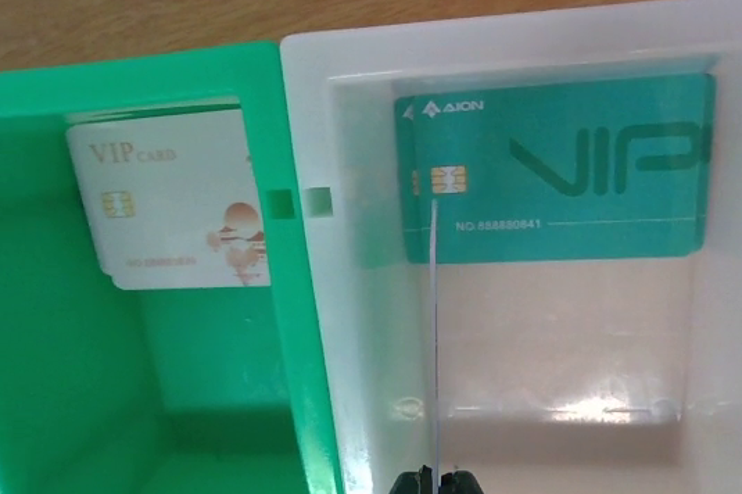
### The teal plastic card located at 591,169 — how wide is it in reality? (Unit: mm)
Roughly 53 millimetres.

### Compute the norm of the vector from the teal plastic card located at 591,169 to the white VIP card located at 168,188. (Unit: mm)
Roughly 138 millimetres.

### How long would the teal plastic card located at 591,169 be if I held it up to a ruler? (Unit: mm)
Roughly 93 millimetres.

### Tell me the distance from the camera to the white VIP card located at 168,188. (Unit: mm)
Roughly 183 millimetres.

